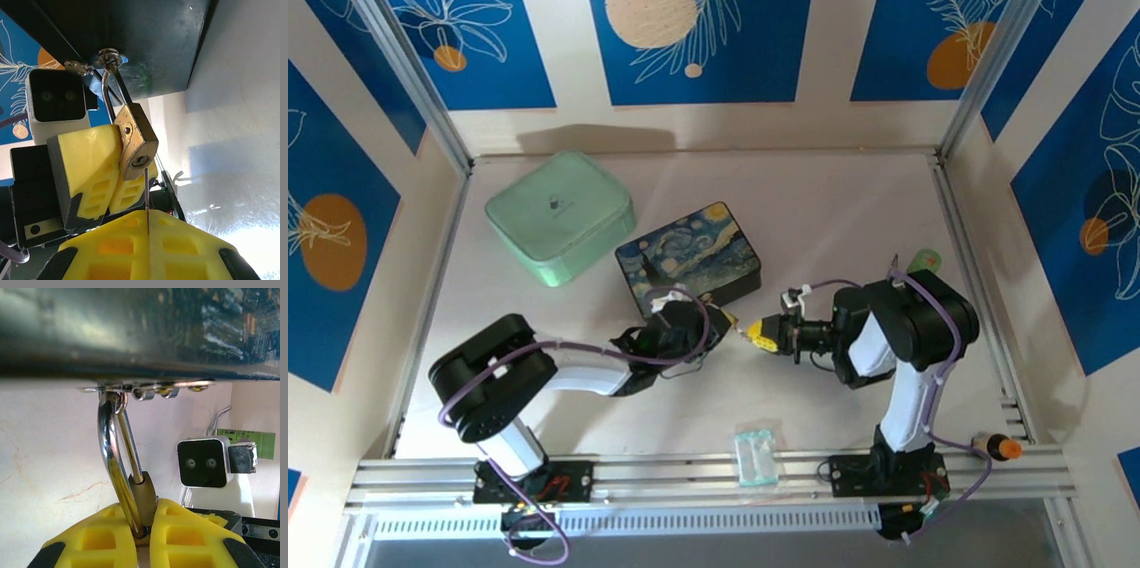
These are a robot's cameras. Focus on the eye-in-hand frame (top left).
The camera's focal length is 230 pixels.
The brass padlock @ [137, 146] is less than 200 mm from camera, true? yes
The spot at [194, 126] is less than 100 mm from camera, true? no
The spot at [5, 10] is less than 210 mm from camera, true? yes
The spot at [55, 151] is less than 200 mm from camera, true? yes
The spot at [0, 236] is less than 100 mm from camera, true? no
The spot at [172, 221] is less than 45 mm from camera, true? no
